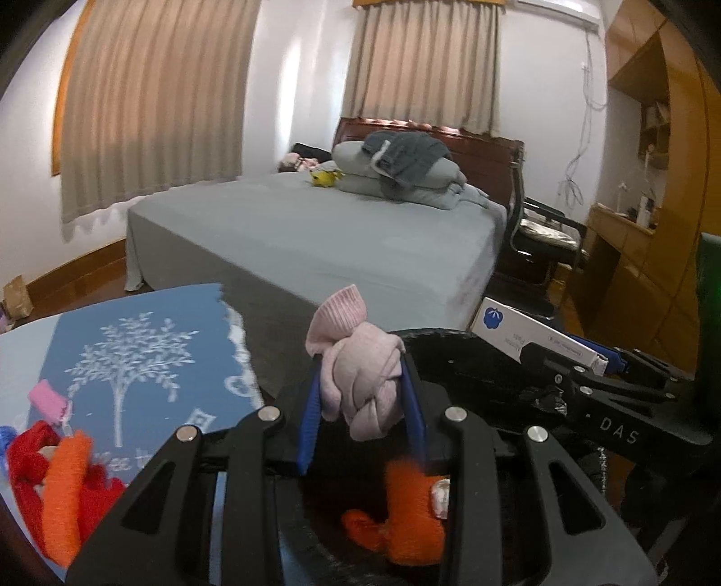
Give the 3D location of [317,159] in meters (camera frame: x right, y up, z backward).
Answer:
(-0.472, 1.413, -2.604)

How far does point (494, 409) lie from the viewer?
12.64 inches

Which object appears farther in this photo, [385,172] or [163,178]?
[163,178]

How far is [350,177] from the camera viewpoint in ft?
5.20

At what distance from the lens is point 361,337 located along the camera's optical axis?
0.11m

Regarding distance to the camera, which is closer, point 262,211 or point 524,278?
point 262,211

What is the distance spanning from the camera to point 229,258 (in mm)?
660

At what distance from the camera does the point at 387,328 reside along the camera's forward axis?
476 mm

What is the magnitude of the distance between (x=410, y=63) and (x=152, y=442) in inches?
113.29

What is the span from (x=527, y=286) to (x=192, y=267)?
2021mm

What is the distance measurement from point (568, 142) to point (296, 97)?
2.73 m

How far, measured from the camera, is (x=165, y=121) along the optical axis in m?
1.34

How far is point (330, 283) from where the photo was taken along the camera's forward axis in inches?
22.23

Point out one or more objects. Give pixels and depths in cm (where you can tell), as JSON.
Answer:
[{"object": "gray sheet", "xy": [316, 229], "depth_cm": 82.8}, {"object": "black trash bin", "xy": [455, 356], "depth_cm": 33.0}, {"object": "pink knotted sock", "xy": [361, 379], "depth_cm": 9.9}, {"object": "desk", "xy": [27, 347]}]

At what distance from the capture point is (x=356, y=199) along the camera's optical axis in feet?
4.52

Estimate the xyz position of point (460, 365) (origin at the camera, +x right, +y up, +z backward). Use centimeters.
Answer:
(12.4, -8.9, -33.2)

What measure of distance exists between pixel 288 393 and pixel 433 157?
1.48m

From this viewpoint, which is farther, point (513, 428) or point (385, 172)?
point (385, 172)
